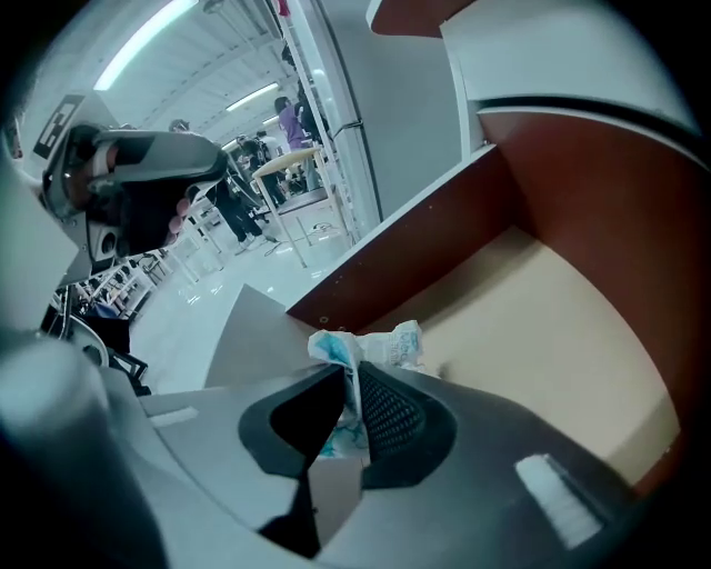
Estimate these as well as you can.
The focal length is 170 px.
Q1. Could you figure out which of pixel (368,287) and pixel (326,265) is farther away? Use a full sentence.
A1. Looking at pixel (368,287) and pixel (326,265), the one further back is pixel (326,265).

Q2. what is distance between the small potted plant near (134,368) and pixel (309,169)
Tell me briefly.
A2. This photo doesn't show any small potted plant.

Q3. Which is closer: pixel (458,266), pixel (242,268)? Use a full sentence.
A3. Looking at pixel (458,266) and pixel (242,268), the camera sits closer to pixel (458,266).

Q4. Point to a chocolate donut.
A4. I can't answer that: there isn't a chocolate donut in the photo.

Q5. How far does the camera sit from the crumpled white-and-blue wrapper? Use a full sentence.
A5. The crumpled white-and-blue wrapper appears at a camera distance of 0.117m.

